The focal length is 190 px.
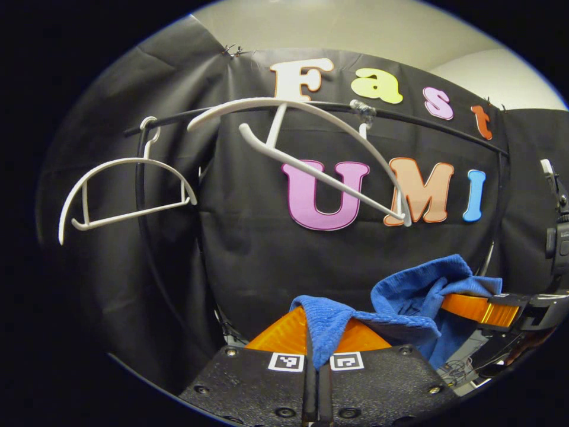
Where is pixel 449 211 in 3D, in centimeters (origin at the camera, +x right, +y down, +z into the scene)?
(68.1, -1.4, 57.0)

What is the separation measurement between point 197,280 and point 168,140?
1.917 feet

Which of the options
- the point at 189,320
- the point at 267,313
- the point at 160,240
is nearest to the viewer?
the point at 160,240

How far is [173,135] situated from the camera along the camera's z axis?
1.525ft

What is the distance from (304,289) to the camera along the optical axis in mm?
690

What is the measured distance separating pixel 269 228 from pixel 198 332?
60.0cm

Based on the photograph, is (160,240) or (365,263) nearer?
(160,240)

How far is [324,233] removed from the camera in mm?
658

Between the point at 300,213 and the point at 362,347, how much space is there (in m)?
0.60

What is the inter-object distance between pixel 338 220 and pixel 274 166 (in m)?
0.32

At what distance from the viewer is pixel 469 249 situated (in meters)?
0.56

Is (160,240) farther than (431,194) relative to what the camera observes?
No

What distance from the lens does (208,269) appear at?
738 millimetres

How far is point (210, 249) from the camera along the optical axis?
723mm

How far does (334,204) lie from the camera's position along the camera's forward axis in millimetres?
646

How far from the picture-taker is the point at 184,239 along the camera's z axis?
606mm

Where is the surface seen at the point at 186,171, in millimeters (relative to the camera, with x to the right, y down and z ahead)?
(-326, -155, 553)
